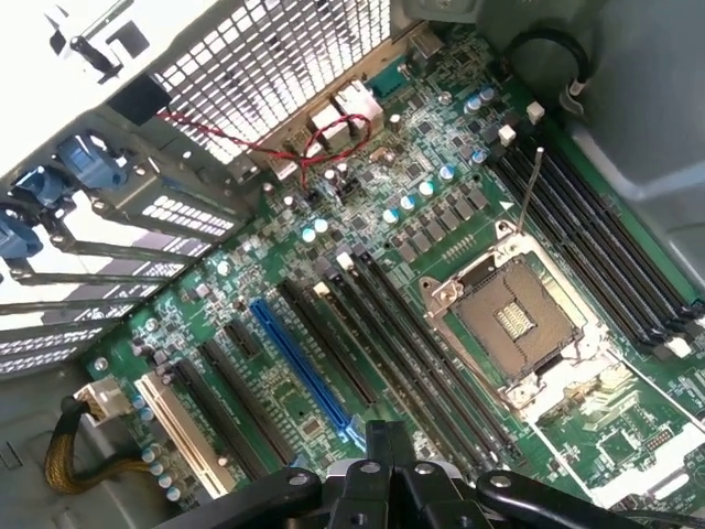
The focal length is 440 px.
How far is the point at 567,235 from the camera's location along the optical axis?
25.0cm

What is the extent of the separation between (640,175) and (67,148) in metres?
0.266

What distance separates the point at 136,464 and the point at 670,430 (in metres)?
0.313

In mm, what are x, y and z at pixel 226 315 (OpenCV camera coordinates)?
(-78, 29, 269)

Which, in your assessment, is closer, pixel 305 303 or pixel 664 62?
pixel 664 62

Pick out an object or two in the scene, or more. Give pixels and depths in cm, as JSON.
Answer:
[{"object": "empty processor socket", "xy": [518, 321], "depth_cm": 25.2}]

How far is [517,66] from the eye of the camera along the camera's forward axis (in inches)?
9.94

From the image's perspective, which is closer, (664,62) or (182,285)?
(664,62)

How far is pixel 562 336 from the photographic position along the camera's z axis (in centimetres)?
24.8

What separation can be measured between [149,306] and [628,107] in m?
0.288

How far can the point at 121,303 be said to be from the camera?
0.820 ft

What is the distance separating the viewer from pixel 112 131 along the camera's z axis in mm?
155

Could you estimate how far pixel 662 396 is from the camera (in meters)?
0.244

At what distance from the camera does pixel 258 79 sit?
0.613 feet

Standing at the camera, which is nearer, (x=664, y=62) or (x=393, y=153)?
(x=664, y=62)

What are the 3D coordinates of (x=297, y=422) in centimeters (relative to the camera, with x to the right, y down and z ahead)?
(-3.3, 9.3, 26.3)

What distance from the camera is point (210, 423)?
0.841 ft

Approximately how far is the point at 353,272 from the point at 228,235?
8.1 centimetres
